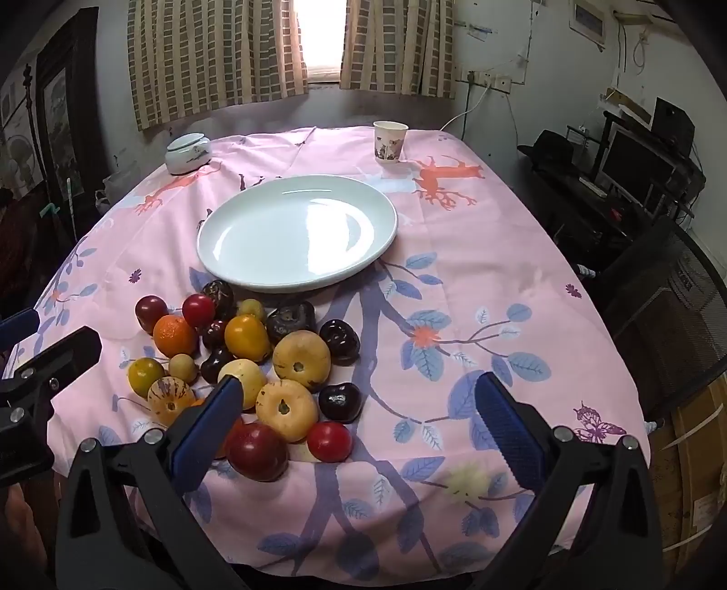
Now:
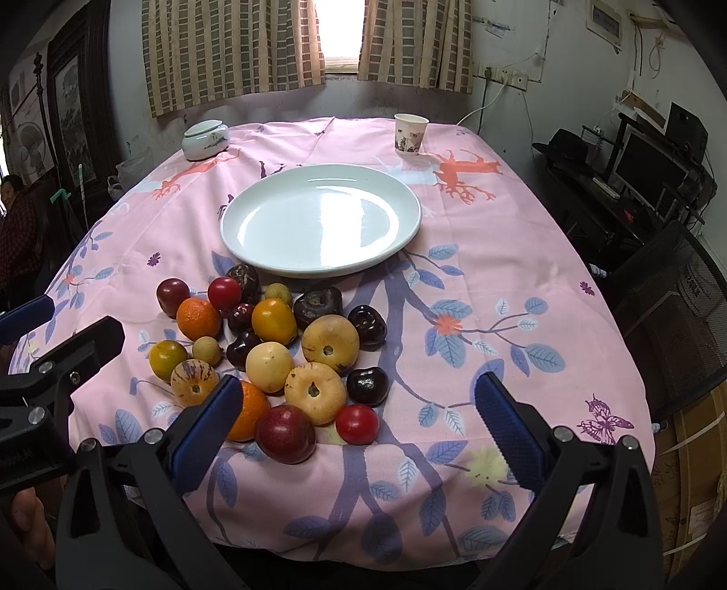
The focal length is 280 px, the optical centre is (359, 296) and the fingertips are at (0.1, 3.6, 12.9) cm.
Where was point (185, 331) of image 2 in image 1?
[161, 348]
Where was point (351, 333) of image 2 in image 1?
[321, 349]
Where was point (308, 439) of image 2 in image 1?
[278, 458]
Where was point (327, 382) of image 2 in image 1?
[298, 400]
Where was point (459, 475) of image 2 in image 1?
[436, 492]
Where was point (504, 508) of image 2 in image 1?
[486, 524]
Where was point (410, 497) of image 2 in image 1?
[384, 515]
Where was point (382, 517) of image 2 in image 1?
[355, 535]
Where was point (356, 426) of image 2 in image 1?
[327, 444]
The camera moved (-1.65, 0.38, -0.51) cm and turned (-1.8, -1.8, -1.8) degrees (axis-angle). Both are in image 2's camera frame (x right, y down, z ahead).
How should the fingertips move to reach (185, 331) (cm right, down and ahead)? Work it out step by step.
In image 1: (161, 348)
Lens distortion: too large to triangulate
Estimated depth ≈ 22.0 cm
Right of the camera ≈ -16.1 cm
Down from the camera ≈ 3.2 cm
Offset = (right, down, depth) − fingertips = (-16.1, 3.2, 22.0) − (0.1, 3.6, 12.9) = (-16.2, -0.4, 9.1) cm
Between the fingers? no
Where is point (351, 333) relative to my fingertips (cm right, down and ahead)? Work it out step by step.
In image 1: (321, 349)
Lens distortion: small
Corrected for the turn = (321, 349) rotated by (1.8, 1.8, 1.8) degrees = (329, 339)
Disparity in x = 329 − 351 = -22 px
Pixels from centre = 329 − 359 = -30 px
Depth = (focal length × move right − pixels from centre × move ahead) / disparity = (280 × (-1.65) − (-30) × (-0.51)) / (-22) = (-462 − 15.3) / (-22) = -477.3 / (-22) = 21.7 cm
Right of the camera = (x − centre x) × depth / focal length = (351 − 359) × 21.7 / 280 = -0.6 cm
Down from the camera = (y − centre y) × depth / focal length = (333 − 296) × 21.7 / 280 = 2.9 cm
Offset = (right, down, depth) − fingertips = (-0.6, 2.9, 21.7) − (0.1, 3.6, 12.9) = (-0.7, -0.7, 8.8) cm
Between the fingers? no
